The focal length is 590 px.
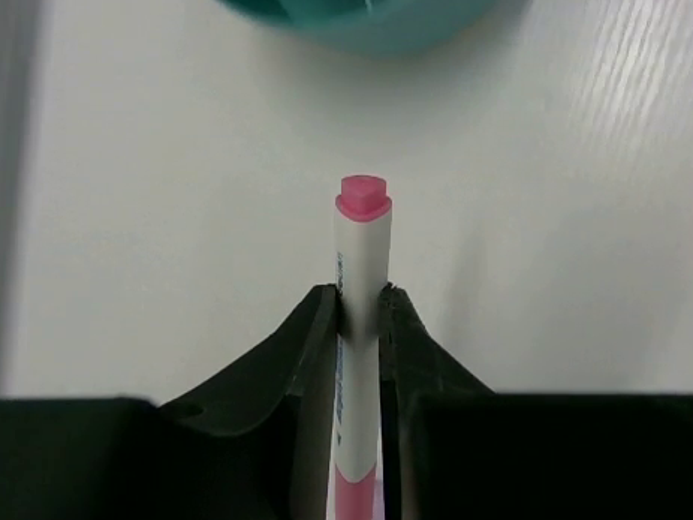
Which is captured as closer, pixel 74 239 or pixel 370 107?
pixel 370 107

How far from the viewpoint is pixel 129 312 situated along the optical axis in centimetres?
41.1

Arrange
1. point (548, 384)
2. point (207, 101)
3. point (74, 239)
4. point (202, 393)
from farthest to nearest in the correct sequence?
point (74, 239) → point (207, 101) → point (548, 384) → point (202, 393)

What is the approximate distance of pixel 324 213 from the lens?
33.5 cm

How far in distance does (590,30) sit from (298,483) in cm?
25.5

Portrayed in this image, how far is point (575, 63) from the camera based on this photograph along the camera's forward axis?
266 mm

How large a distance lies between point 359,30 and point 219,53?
6.47 inches

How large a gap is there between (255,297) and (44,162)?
0.199 m

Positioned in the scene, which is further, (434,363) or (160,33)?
(160,33)

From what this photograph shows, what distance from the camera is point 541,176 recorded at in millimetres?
280

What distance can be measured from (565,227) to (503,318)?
56 millimetres

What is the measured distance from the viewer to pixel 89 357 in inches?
17.10

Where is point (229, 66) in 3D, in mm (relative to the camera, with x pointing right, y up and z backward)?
(-69, 115, -349)

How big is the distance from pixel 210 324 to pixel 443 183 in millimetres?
178

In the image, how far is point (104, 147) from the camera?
0.402m

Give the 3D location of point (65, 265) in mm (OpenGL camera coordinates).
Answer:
(-202, -4, -434)

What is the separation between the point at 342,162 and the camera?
0.326 metres

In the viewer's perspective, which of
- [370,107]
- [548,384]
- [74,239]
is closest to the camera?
[548,384]

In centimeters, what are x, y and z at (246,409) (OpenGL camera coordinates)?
(-1.3, -1.9, -7.7)

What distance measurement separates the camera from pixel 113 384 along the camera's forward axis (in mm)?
427

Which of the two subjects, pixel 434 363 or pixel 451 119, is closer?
pixel 434 363

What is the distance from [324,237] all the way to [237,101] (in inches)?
3.86

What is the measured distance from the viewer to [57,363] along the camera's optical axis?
0.450m
